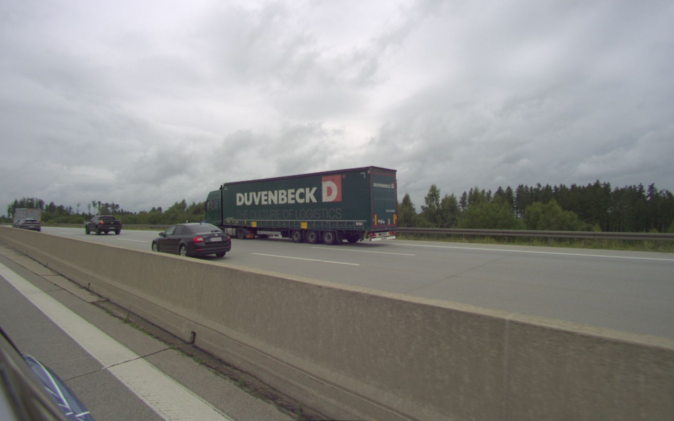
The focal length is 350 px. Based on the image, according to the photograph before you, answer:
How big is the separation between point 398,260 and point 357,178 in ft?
20.0

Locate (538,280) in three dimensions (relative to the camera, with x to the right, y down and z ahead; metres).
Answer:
(5.23, 1.76, 8.86)

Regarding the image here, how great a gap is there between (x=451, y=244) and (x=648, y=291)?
1180 centimetres

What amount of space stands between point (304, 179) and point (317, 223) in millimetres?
2657

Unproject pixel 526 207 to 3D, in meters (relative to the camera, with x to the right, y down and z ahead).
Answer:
(30.34, -0.20, 54.46)

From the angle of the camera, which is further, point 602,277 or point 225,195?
point 225,195

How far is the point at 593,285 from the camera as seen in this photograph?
26.8ft

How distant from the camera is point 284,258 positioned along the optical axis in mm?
14226

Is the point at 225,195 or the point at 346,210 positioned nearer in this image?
the point at 346,210

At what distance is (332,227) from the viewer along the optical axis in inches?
756

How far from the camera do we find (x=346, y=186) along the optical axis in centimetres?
1853

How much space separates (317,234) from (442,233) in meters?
7.55

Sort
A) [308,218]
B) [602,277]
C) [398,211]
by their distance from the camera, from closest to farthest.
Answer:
[602,277]
[398,211]
[308,218]

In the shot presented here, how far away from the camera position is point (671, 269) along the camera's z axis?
32.9 feet

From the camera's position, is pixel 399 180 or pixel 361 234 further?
pixel 361 234

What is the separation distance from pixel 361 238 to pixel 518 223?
31.5 m

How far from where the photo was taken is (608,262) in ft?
38.4

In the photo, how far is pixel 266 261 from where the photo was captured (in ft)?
43.6

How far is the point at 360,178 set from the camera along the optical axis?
58.8 ft

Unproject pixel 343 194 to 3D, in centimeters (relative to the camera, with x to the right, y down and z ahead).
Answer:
(61, -75, 1876)

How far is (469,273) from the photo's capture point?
1006 cm

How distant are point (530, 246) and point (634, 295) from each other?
10460 millimetres

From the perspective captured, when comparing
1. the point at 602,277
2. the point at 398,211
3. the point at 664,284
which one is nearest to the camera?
the point at 664,284
